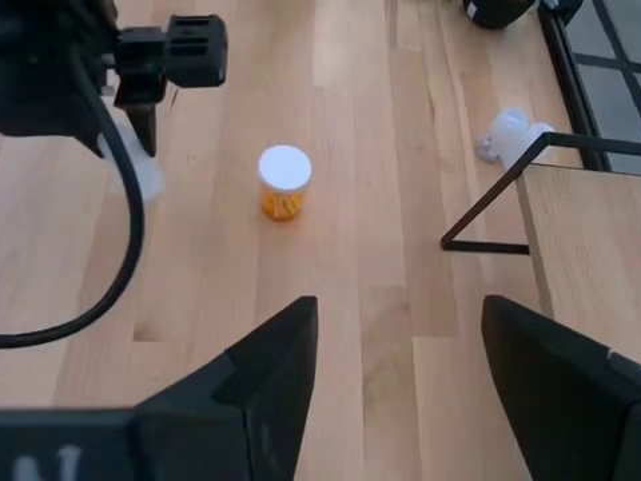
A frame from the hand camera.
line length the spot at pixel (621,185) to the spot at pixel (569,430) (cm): 31.3
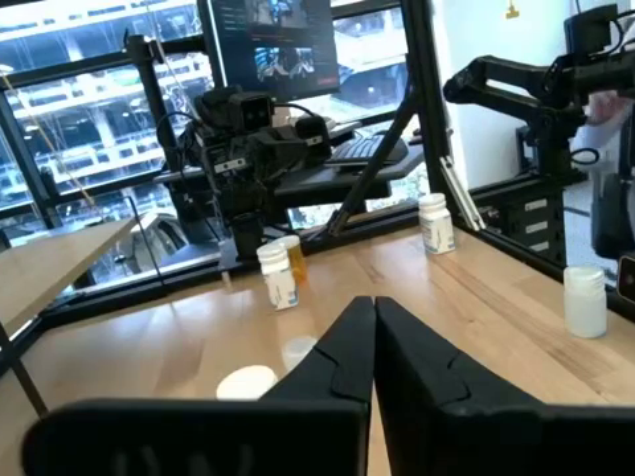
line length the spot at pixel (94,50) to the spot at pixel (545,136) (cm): 286.0
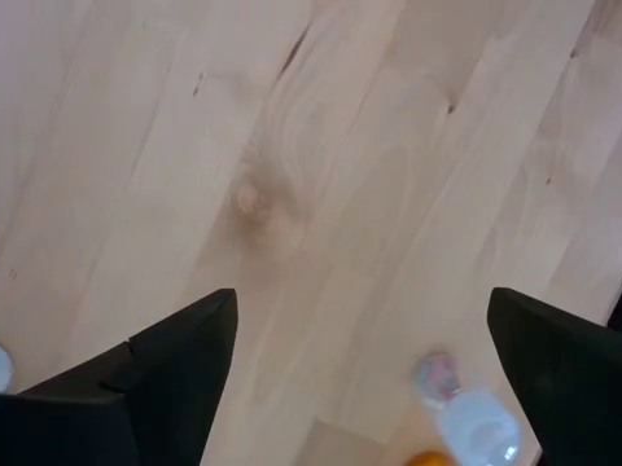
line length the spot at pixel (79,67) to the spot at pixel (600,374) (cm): 24.3
